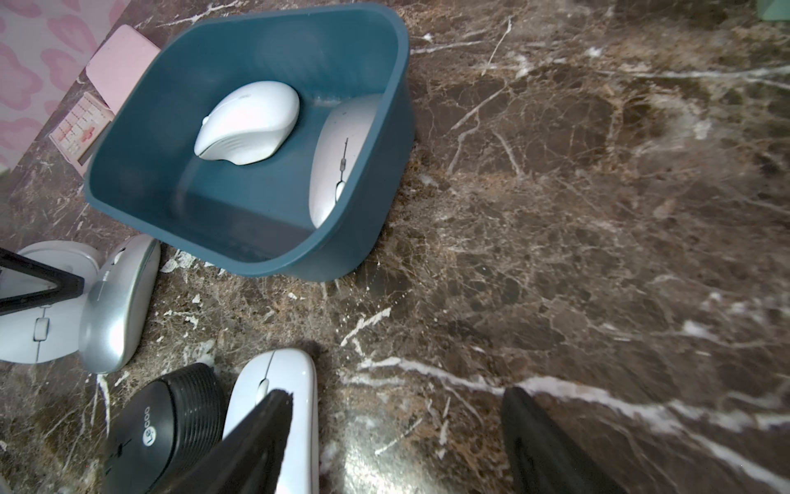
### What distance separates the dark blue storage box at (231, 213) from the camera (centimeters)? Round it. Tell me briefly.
Depth: 24 centimetres.

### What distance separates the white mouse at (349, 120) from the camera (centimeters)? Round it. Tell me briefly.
Depth: 19 centimetres.

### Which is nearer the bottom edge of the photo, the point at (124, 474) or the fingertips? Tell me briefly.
The point at (124, 474) is closer to the bottom edge than the fingertips.

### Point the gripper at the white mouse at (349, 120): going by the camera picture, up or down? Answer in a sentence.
Shift up, then it points at the white mouse at (349, 120).

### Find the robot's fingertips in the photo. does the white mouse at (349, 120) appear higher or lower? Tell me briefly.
The white mouse at (349, 120) is higher in the photo.

